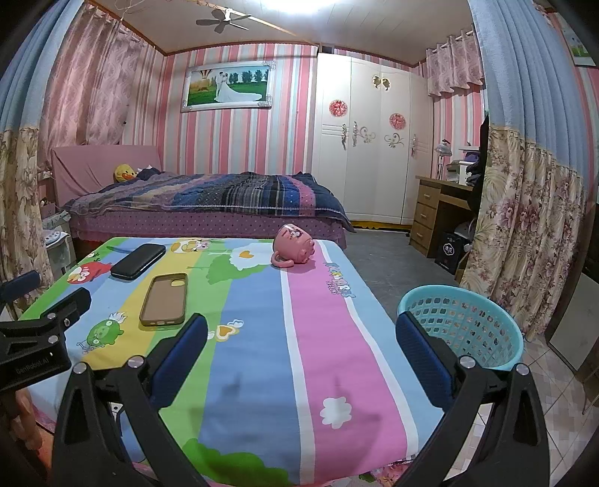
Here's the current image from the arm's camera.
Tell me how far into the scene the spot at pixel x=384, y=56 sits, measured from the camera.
8.0 ft
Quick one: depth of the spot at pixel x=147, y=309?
1.0 ft
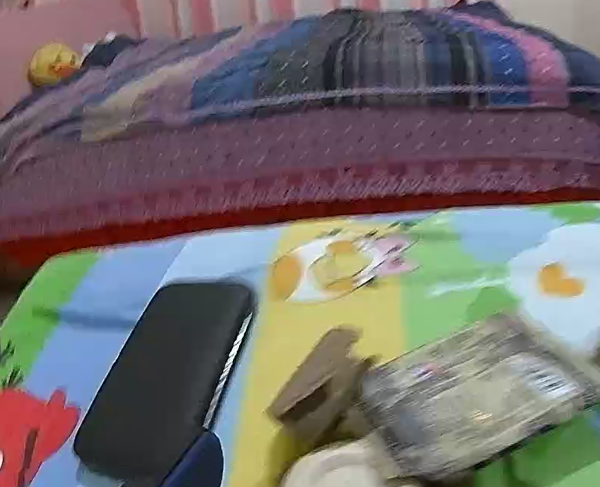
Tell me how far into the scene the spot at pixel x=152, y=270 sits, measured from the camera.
1.3 ft
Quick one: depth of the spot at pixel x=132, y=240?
4.0 ft
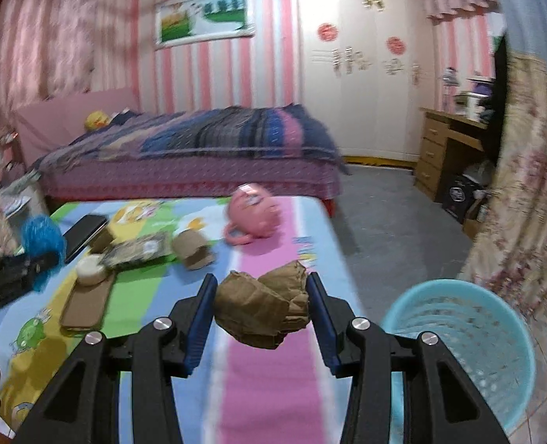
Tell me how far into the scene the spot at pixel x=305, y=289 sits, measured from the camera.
0.4 ft
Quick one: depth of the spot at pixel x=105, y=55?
6.2 ft
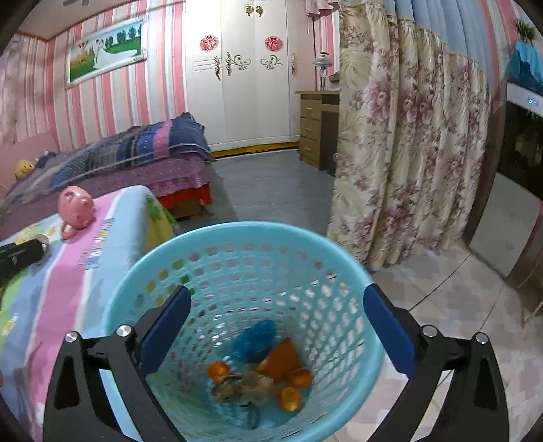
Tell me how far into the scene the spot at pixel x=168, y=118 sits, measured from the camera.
8.1 ft
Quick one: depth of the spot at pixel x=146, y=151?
3.0 ft
